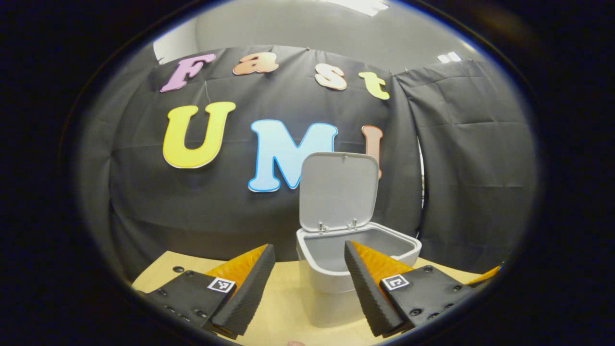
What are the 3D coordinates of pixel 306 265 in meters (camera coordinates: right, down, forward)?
(0.002, 0.172, 0.221)

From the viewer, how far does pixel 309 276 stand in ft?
0.647

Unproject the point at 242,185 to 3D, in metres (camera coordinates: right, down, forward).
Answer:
(-0.247, 0.043, 0.570)

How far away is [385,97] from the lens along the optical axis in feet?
2.476

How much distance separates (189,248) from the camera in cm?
47.8

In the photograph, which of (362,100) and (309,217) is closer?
(309,217)

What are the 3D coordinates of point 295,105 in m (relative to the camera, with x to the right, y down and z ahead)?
(-0.046, -0.376, 0.647)

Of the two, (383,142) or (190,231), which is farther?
(383,142)

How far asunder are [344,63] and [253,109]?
0.664 metres

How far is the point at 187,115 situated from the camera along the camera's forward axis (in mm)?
478

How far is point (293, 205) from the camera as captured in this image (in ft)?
2.083

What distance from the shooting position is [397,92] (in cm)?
74.4

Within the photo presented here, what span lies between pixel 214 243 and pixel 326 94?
37.82 inches

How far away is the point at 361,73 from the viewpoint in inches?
27.37

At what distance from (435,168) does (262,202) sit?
88.3 cm

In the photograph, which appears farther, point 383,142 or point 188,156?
point 383,142

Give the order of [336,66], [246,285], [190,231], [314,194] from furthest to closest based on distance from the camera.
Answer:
[336,66] > [190,231] > [314,194] > [246,285]

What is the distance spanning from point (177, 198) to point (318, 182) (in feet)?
1.897

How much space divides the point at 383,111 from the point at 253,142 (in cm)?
73.1

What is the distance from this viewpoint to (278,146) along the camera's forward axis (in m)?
0.604

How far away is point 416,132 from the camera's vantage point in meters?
0.754

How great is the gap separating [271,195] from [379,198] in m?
0.496

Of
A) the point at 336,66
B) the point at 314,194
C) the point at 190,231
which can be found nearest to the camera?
the point at 314,194
